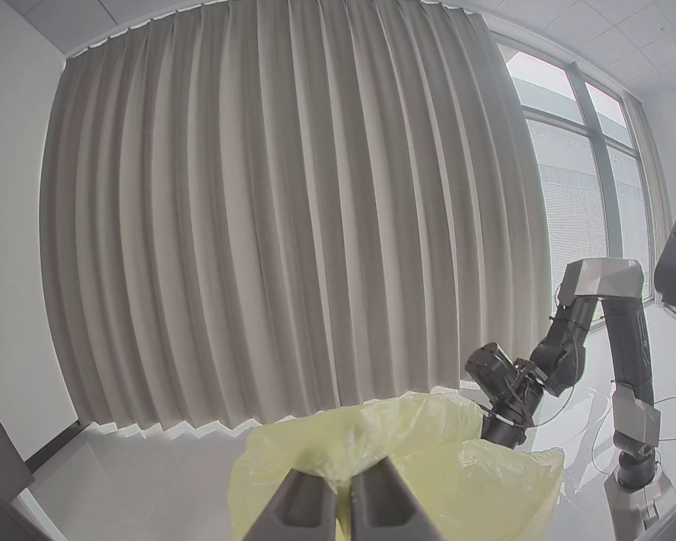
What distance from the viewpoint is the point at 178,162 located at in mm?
1237

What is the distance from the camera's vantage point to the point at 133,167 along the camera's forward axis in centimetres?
121.0

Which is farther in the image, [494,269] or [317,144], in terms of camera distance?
[494,269]

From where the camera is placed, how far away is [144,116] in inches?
47.81

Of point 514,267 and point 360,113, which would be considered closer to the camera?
point 360,113

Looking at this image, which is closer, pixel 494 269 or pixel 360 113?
pixel 360 113

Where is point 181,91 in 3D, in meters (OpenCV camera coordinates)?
(-0.911, -1.079, 1.196)

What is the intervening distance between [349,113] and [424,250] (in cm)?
87.8

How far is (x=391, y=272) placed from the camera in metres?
1.373

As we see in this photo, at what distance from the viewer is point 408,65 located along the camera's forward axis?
1.344 meters

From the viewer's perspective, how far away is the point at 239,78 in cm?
126.4

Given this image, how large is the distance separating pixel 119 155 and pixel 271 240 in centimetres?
110.7

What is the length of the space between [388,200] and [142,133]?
60.77 inches

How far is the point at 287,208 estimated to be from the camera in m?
1.308

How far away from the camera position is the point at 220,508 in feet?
2.312

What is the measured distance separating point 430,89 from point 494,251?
43.93 inches

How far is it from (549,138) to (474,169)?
1023 millimetres

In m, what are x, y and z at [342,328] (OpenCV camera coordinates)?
(0.028, 0.318, 1.373)

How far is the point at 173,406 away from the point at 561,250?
273.0 centimetres

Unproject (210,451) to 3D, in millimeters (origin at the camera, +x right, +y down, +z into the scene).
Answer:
(-688, 953, 1070)

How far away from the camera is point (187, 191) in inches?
47.54
